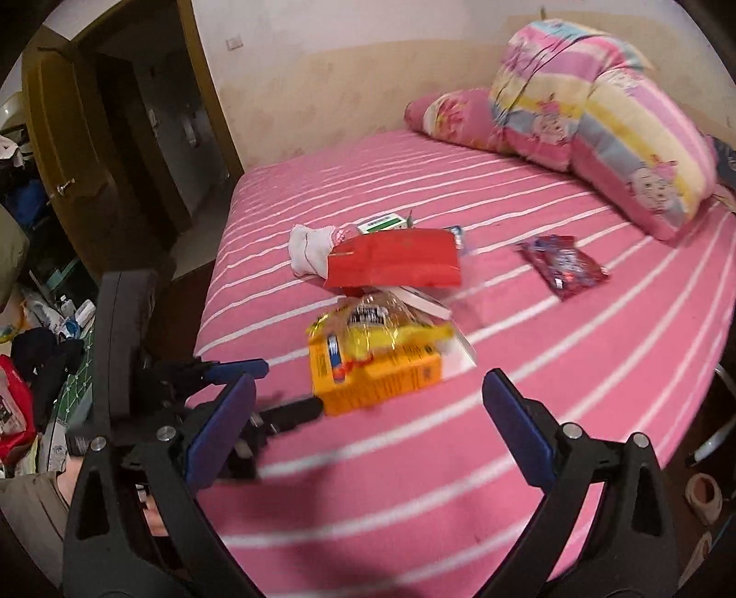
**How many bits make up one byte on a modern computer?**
Eight bits

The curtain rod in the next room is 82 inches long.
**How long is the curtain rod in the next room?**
The curtain rod is 82 inches long.

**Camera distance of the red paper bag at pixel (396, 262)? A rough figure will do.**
9 inches.

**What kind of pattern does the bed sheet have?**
It has white stripes running across a pink background.

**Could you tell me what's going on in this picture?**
A gripper is held over a bed in a bedroom, facing a small heap of packages, with bedding piled up at the back and a door on the left.

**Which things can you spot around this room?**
I can see a bed, a folded-up quilt, a pile of packets and boxes, a wooden door, some clutter on the left and part of a gripper.

